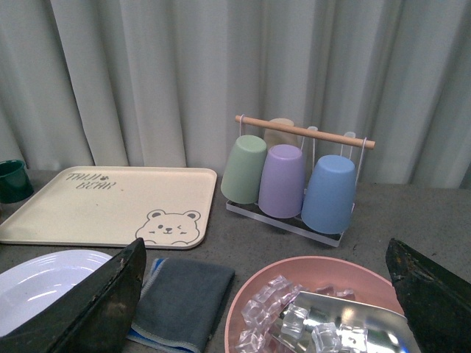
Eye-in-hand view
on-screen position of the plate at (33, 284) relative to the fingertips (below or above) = below
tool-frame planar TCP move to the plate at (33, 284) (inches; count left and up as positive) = [11.7, -10.5]
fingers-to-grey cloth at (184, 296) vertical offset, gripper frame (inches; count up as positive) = -10.4
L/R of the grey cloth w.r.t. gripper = left
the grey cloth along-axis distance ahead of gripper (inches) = 7.4
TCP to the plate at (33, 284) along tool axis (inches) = 8.1
